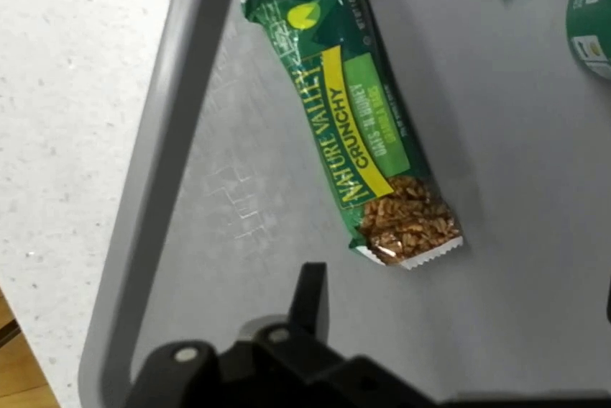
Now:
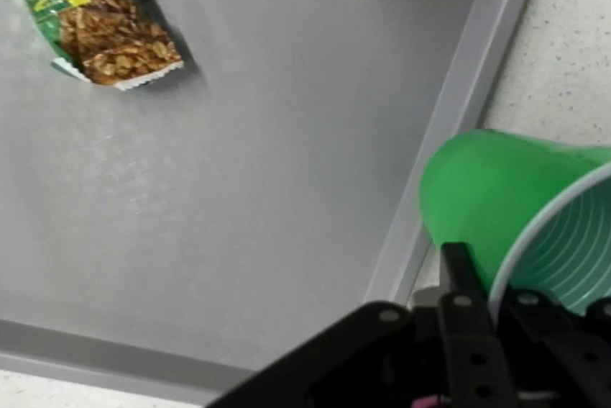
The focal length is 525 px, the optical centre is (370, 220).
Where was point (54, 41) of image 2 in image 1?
[353, 226]
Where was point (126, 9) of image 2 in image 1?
[422, 196]
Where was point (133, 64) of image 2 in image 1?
[417, 241]
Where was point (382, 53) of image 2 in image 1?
out of view
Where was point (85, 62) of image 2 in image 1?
[373, 240]
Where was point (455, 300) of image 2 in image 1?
on the gripper
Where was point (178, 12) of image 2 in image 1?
[453, 183]
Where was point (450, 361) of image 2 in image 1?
on the gripper
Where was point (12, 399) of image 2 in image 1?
out of view
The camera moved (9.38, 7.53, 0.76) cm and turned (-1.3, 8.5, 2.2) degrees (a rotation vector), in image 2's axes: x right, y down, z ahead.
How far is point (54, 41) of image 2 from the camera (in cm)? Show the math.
Match in image 1: (353, 226)
Lens distortion: small
Corrected for the turn = (353, 226) rotated by (1.3, -8.5, -2.2) degrees = (274, 216)
Disparity in x = 274 - 54 = 220 px
Pixels from centre = 274 - 370 = -96 px
Depth = (focal length · move right - pixels from centre · move ahead) / disparity = (525 · 9.38 - (-96) · 0.76) / 220 = (4924.5 - (-72.96)) / 220 = 4997.46 / 220 = 22.7 cm
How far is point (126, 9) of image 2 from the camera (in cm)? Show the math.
Match in image 1: (422, 196)
Lens distortion: small
Corrected for the turn = (422, 196) rotated by (1.3, -8.5, -2.2) degrees = (343, 184)
Disparity in x = 343 - 126 = 217 px
Pixels from centre = 343 - 370 = -27 px
Depth = (focal length · move right - pixels from centre · move ahead) / disparity = (525 · 9.38 - (-27) · 0.76) / 217 = (4924.5 - (-20.52)) / 217 = 4945.02 / 217 = 22.8 cm
